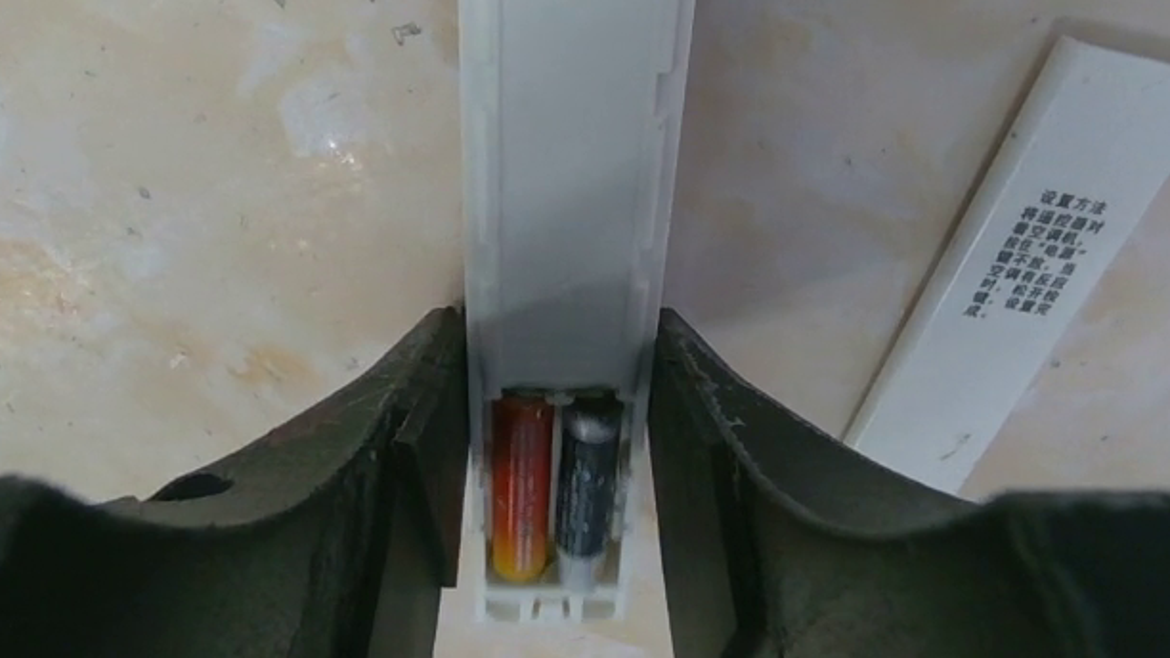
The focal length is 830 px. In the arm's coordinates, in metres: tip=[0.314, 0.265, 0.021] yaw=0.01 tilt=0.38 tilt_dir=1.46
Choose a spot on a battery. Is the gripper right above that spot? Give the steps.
Battery: pixel (522, 416)
Spot straight below the gripper: (553, 326)
Offset right in the image ~ -0.006 m
Offset up in the image ~ -0.004 m
Image right, in the arm's axes = (cos(yaw), sin(yaw)) = (cos(0.01), sin(0.01)) = (1.000, 0.010)
Image up, in the arm's axes = (-sin(yaw), cos(yaw)) = (-0.010, 1.000)
Move = offset right * image right + offset up * image up = -0.006 * (1.000, 0.010) + (-0.004) * (-0.010, 1.000) = (-0.006, -0.004) m
Goal = tip + move = (0.314, 0.265) + (-0.006, -0.004) = (0.308, 0.261) m
Length of the move = sqrt((-0.006)**2 + (-0.004)**2) = 0.007 m
Lined up (within 0.02 m)? 0.007 < 0.02, so yes
